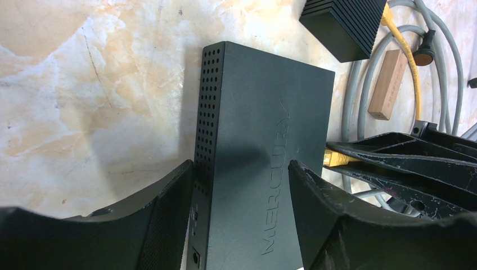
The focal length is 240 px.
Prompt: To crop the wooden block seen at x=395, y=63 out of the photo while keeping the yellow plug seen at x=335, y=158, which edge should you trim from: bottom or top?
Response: Top

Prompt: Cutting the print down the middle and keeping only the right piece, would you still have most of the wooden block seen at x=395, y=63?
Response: Yes

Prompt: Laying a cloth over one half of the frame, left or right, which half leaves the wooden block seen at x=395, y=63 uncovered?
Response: Left

